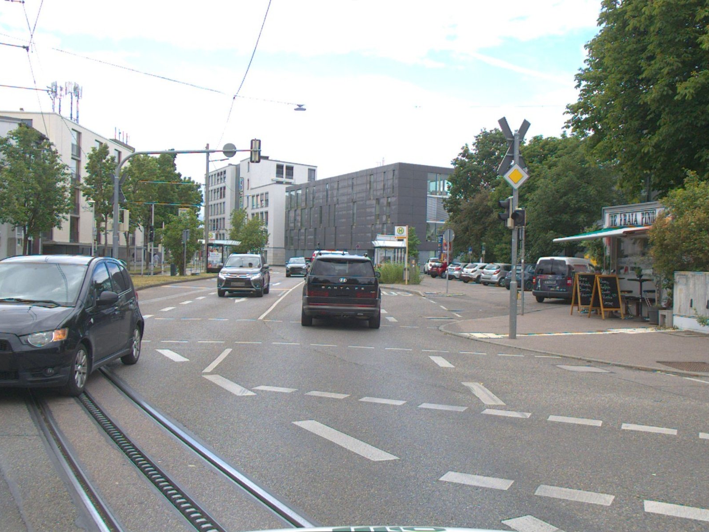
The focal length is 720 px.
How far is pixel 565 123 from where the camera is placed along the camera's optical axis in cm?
2954

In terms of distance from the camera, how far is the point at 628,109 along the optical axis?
25719 mm

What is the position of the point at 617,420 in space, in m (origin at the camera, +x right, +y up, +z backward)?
(2.70, -1.51, -7.36)

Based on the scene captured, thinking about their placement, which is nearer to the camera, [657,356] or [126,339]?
[126,339]

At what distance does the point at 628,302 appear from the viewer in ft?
71.9

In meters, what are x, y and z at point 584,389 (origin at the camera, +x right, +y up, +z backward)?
(2.96, -1.51, -9.21)

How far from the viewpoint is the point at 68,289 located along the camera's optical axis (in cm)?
933

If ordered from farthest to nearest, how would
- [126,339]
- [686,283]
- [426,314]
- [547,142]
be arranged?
[547,142]
[426,314]
[686,283]
[126,339]

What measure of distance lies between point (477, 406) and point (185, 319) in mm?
11764

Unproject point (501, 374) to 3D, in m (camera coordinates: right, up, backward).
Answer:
(2.16, -1.52, -10.48)

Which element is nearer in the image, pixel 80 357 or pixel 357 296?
pixel 80 357

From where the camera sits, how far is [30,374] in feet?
25.8

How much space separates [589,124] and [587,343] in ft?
53.3

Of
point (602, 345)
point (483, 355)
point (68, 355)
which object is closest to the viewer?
point (68, 355)

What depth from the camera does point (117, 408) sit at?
7362 mm

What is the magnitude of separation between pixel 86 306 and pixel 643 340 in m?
11.9

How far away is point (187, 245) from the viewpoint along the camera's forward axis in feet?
167

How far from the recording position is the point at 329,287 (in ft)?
52.4

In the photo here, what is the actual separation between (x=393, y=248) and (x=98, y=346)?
4107 cm

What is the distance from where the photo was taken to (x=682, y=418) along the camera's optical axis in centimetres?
755

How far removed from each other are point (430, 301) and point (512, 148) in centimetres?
3771

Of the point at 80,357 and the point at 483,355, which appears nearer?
the point at 80,357

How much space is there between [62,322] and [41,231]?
161ft
